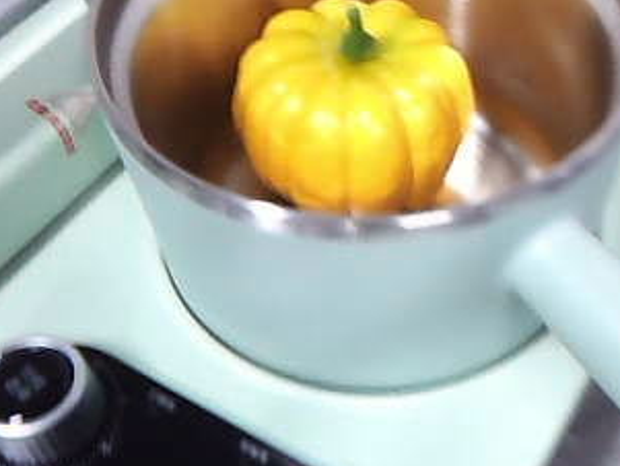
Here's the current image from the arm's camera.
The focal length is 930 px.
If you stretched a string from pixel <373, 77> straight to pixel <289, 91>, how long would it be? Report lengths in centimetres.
2.7 cm
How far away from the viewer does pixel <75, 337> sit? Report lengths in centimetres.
31.0 cm
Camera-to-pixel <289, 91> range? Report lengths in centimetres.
30.2 cm
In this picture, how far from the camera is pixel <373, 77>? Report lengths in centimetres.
30.0 cm
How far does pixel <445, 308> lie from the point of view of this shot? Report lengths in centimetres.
25.0 cm
